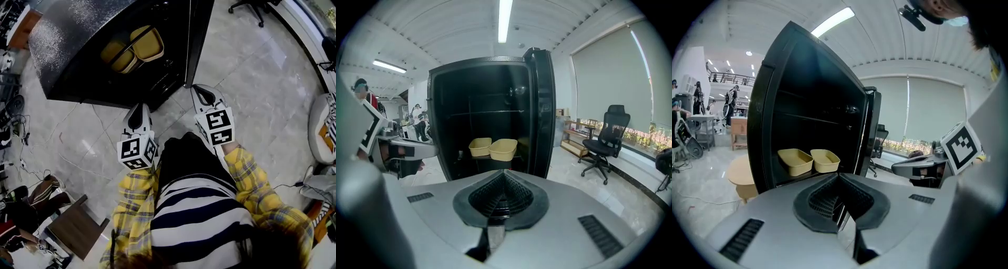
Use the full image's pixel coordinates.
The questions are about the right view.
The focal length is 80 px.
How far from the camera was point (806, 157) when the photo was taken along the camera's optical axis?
32.1cm

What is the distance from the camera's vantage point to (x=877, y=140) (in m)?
1.695

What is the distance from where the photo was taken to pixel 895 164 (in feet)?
0.536

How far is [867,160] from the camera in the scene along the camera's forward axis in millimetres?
337

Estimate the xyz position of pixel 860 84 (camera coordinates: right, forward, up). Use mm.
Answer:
(68, 229, 165)

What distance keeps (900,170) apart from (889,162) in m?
1.788

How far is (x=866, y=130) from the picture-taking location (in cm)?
30.9

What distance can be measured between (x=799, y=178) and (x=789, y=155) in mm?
147

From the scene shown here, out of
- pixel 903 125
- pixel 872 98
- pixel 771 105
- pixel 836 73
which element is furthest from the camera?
pixel 903 125

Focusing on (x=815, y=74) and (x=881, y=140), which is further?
(x=881, y=140)

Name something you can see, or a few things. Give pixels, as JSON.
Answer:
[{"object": "round wooden table", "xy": [742, 176]}]

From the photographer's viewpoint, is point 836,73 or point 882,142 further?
point 882,142

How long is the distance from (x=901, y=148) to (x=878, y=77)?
79.10 inches

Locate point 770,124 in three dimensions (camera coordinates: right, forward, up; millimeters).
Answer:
(-94, 87, 14)

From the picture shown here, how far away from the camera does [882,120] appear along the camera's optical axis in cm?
185.6

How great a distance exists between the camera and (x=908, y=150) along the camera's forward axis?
1.506 metres

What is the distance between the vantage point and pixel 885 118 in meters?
1.811

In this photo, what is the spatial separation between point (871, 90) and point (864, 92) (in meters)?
0.039
